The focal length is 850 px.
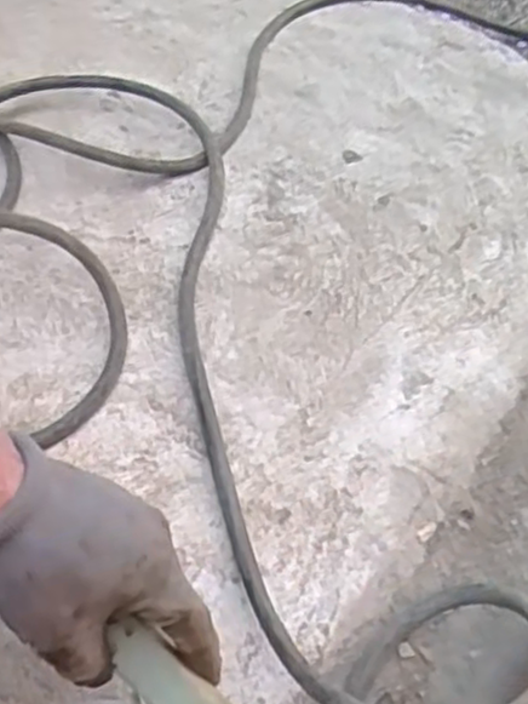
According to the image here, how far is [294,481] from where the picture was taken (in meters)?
0.598

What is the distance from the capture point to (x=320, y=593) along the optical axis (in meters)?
0.569

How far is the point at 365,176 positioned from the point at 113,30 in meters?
0.336

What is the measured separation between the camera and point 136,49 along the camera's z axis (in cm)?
88.3

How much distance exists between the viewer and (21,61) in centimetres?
83.0

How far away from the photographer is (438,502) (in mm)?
638

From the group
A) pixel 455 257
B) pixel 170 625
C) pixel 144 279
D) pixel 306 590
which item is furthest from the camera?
pixel 455 257

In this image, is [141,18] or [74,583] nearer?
[74,583]

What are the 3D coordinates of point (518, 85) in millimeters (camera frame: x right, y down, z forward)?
(284, -299, 960)

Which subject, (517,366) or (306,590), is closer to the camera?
(306,590)

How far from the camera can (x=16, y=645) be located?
499 millimetres

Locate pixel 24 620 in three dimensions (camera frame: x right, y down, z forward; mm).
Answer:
(-109, 121, 388)

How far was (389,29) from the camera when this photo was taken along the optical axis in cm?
98.4

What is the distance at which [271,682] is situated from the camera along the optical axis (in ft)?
1.755

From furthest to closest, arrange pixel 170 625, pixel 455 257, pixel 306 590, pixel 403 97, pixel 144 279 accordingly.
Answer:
pixel 403 97
pixel 455 257
pixel 144 279
pixel 306 590
pixel 170 625

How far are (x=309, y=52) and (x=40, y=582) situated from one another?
717mm

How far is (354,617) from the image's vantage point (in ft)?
1.873

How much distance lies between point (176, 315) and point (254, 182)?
18.2cm

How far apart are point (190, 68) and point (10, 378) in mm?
426

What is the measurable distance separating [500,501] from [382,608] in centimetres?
13.2

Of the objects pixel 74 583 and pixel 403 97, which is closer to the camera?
pixel 74 583

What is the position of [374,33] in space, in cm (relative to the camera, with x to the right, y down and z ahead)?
(12.8, -36.9, 97.9)

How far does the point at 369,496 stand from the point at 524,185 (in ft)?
1.264
